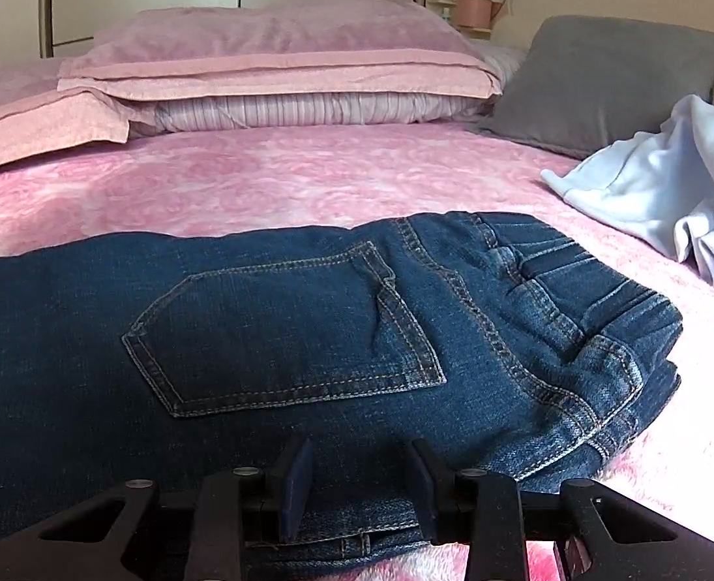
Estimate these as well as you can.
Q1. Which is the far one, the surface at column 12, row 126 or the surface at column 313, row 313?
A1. surface at column 12, row 126

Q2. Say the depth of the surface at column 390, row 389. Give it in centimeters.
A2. 18.8

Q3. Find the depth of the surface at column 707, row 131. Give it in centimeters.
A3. 39.8

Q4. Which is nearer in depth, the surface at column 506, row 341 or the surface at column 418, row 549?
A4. surface at column 418, row 549

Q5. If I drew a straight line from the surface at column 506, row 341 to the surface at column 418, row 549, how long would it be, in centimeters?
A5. 10.7

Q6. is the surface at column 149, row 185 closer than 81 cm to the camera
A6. yes

